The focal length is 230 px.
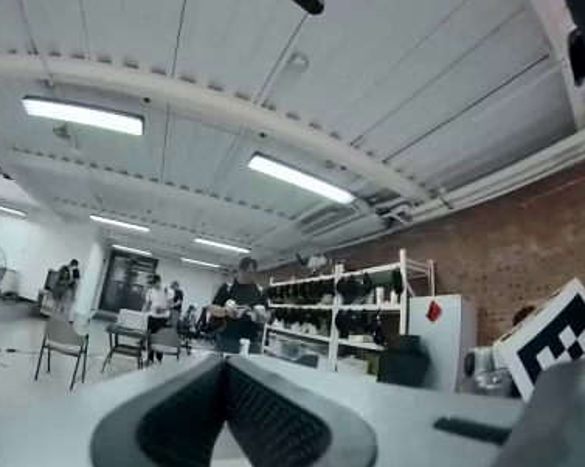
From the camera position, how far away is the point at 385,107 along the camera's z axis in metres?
1.930

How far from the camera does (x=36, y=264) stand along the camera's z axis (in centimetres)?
289.8

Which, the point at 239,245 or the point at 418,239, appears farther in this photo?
the point at 239,245

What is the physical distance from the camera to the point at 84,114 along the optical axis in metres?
1.284

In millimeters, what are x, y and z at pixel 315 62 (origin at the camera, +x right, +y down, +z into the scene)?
(229, -1232, 1546)

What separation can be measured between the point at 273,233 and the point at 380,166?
100.00 inches

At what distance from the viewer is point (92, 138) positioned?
6.713 feet

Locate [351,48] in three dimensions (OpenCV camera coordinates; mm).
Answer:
(473, -1256, 1433)

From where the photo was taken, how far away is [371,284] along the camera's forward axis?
2827 mm

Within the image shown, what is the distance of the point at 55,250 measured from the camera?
125.61 inches

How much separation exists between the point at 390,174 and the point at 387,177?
92mm

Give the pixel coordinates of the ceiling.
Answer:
(194,6)

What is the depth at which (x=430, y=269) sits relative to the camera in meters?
2.804

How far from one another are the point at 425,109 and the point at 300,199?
2061mm

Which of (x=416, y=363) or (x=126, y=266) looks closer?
(x=416, y=363)

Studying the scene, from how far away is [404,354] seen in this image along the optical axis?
1.993 metres

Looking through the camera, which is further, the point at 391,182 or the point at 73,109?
the point at 391,182

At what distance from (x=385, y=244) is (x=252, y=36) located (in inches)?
125.36
